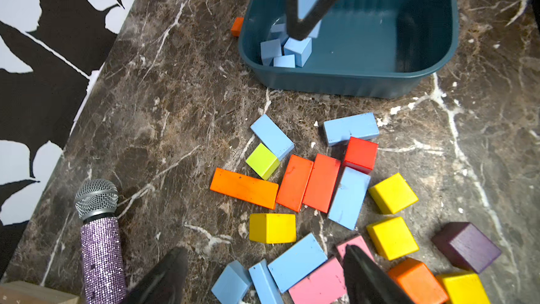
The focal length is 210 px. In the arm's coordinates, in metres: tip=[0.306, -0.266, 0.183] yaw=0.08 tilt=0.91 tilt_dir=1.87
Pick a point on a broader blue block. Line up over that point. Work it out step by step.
Broader blue block: at (298, 262)
Going straight down, the gripper lands at: (298, 241)
Gap right in the image ≈ -0.001 m
Gap up in the image ≈ -0.018 m
Image right, in the arm's axes = (cos(yaw), sin(yaw)) = (cos(0.08), sin(0.08)) = (0.997, 0.080)
Image up, in the arm's axes = (-sin(yaw), cos(yaw)) = (-0.080, 0.997)
Move = gap right × image right + gap up × image up = -0.001 × (0.997, 0.080) + (-0.018) × (-0.080, 0.997) = (0.000, -0.018) m
Goal = tip + move = (0.306, -0.266) + (0.000, -0.018) = (0.306, -0.284) m
Distance to move = √(0.000² + (-0.018)²) = 0.018 m
Lined up before moving (within 0.02 m)? 0.018 < 0.02, so yes
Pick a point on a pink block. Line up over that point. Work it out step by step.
Pink block: at (320, 289)
Going straight down, the gripper lands at: (298, 241)
Gap right in the image ≈ 0.019 m
Gap up in the image ≈ -0.041 m
Image right, in the arm's axes = (cos(yaw), sin(yaw)) = (cos(0.08), sin(0.08)) = (0.997, 0.080)
Image up, in the arm's axes = (-sin(yaw), cos(yaw)) = (-0.080, 0.997)
Move = gap right × image right + gap up × image up = 0.019 × (0.997, 0.080) + (-0.041) × (-0.080, 0.997) = (0.022, -0.039) m
Goal = tip + move = (0.306, -0.266) + (0.022, -0.039) = (0.328, -0.305) m
Distance to move = √(0.022² + (-0.039)²) = 0.045 m
Lined up before moving (within 0.02 m)? 0.045 ≥ 0.02, so no
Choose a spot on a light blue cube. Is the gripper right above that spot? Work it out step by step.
Light blue cube: at (232, 285)
Going straight down, the gripper lands at: (298, 241)
Gap right in the image ≈ -0.068 m
Gap up in the image ≈ -0.038 m
Image right, in the arm's axes = (cos(yaw), sin(yaw)) = (cos(0.08), sin(0.08)) = (0.997, 0.080)
Image up, in the arm's axes = (-sin(yaw), cos(yaw)) = (-0.080, 0.997)
Move = gap right × image right + gap up × image up = -0.068 × (0.997, 0.080) + (-0.038) × (-0.080, 0.997) = (-0.065, -0.043) m
Goal = tip + move = (0.306, -0.266) + (-0.065, -0.043) = (0.241, -0.309) m
Distance to move = √((-0.065)² + (-0.043)²) = 0.078 m
Lined up (within 0.02 m)? 0.078 ≥ 0.02, so no
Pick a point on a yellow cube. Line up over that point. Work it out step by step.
Yellow cube: at (392, 236)
Going straight down, the gripper lands at: (298, 241)
Gap right in the image ≈ 0.091 m
Gap up in the image ≈ 0.005 m
Image right, in the arm's axes = (cos(yaw), sin(yaw)) = (cos(0.08), sin(0.08)) = (0.997, 0.080)
Image up, in the arm's axes = (-sin(yaw), cos(yaw)) = (-0.080, 0.997)
Move = gap right × image right + gap up × image up = 0.091 × (0.997, 0.080) + 0.005 × (-0.080, 0.997) = (0.090, 0.012) m
Goal = tip + move = (0.306, -0.266) + (0.090, 0.012) = (0.396, -0.254) m
Distance to move = √(0.090² + 0.012²) = 0.091 m
Lined up before moving (within 0.02 m)? 0.091 ≥ 0.02, so no
